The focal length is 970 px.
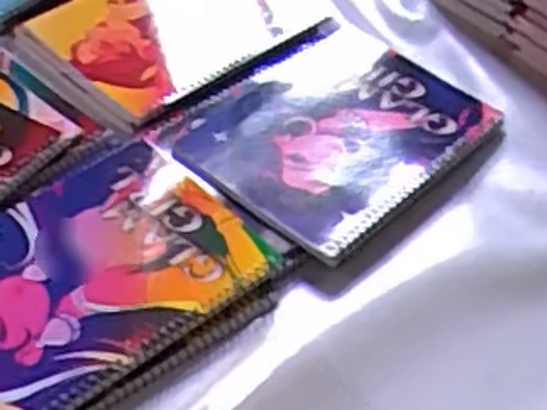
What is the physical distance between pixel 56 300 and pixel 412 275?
231mm

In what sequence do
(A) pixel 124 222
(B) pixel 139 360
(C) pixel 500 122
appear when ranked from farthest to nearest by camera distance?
(C) pixel 500 122, (A) pixel 124 222, (B) pixel 139 360

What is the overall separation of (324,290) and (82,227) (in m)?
0.160

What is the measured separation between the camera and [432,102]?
0.712 m

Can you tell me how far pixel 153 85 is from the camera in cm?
70.4

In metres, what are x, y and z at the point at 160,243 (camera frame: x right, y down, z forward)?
(-0.072, 0.024, 0.610)

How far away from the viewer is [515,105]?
733 mm

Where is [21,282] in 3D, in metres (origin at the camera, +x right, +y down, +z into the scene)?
(-0.154, 0.047, 0.583)

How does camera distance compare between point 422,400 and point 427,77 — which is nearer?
point 422,400

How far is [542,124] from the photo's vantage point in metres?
0.720

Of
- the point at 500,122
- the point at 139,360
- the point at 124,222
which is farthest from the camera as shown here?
the point at 500,122

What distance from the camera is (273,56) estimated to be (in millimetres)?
728

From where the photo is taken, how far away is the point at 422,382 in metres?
0.574

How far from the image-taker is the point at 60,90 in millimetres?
710

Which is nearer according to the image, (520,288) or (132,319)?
(132,319)

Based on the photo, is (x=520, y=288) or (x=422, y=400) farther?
(x=520, y=288)

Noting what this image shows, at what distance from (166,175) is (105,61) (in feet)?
0.421

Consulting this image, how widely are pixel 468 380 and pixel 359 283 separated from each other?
9.1cm

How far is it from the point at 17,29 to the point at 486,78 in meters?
0.367

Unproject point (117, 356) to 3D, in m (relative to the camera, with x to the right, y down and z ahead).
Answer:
(-0.089, 0.086, 0.547)

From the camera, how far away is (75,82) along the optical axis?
0.710m

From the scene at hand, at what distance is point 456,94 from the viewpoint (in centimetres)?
72.7

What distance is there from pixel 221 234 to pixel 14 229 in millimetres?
131
